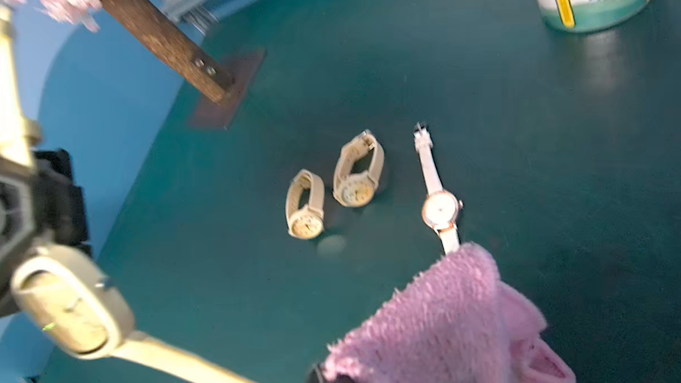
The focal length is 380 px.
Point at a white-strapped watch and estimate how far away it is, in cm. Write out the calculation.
Position in the image: (352, 187)
Endpoints: (347, 206), (370, 132)
Size in the image = sqrt((370 - 347)^2 + (206 - 132)^2) = 77 px
Actual size: about 7.6 cm
Distance = focal length * actual size / size in the image = 380 * 7.6 / 77 = 37.5 cm
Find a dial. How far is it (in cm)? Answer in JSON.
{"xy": [443, 206], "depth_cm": 30.2}
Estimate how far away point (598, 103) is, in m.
0.28
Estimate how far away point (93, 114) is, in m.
0.71
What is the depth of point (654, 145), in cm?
24.2
